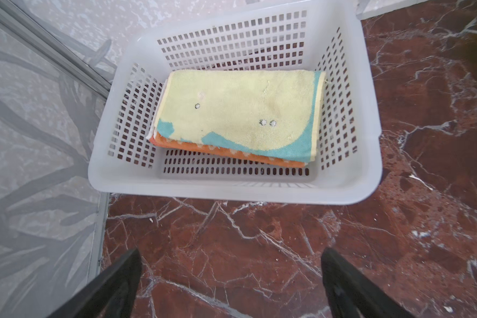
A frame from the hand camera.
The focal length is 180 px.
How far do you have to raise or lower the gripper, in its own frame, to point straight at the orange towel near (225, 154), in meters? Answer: You'd move 0.045 m down.
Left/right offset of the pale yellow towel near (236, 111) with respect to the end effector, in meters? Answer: My estimate is 0.012 m to the right.
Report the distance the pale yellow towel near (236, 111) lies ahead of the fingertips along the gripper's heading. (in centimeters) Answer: Roughly 22.5 cm.
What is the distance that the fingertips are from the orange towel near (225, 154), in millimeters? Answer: It's 210 mm.
